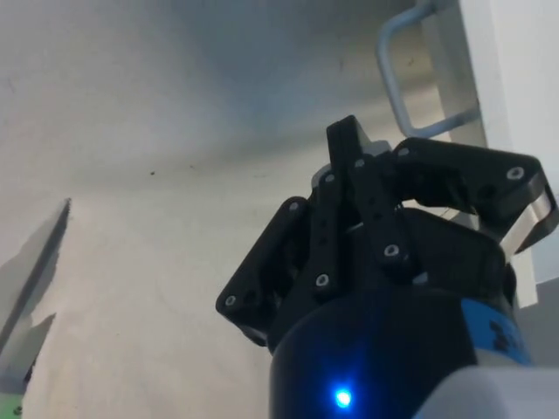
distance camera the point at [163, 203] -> I'd estimate 47.3 cm.
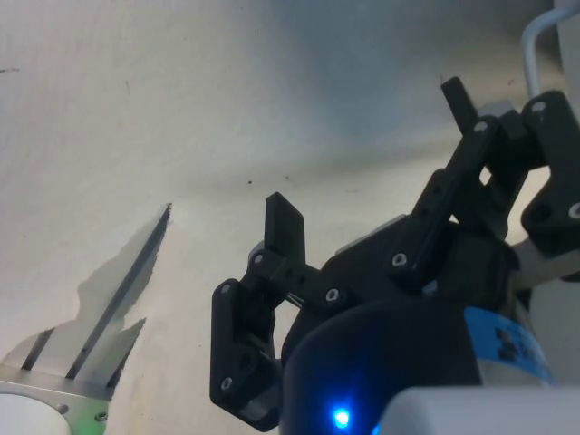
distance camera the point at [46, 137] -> I'd estimate 39.9 cm.
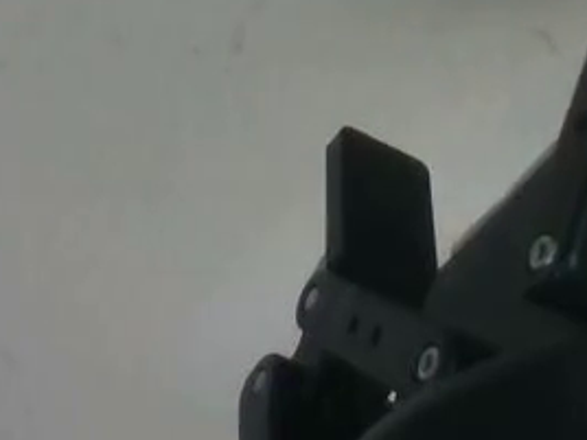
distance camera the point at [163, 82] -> I'd estimate 54.6 cm.
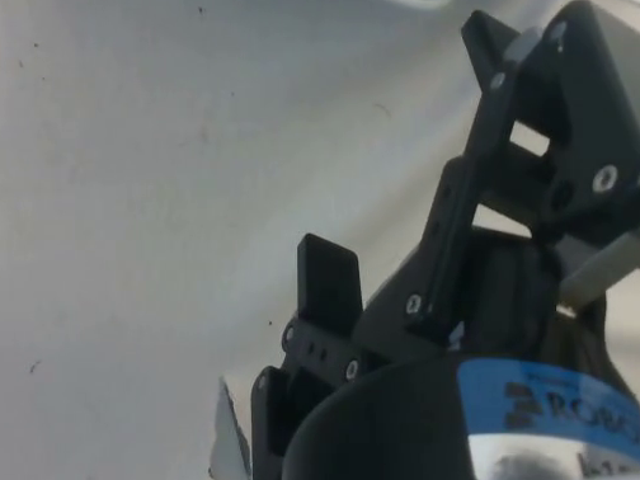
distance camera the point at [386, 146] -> I'd estimate 56.8 cm.
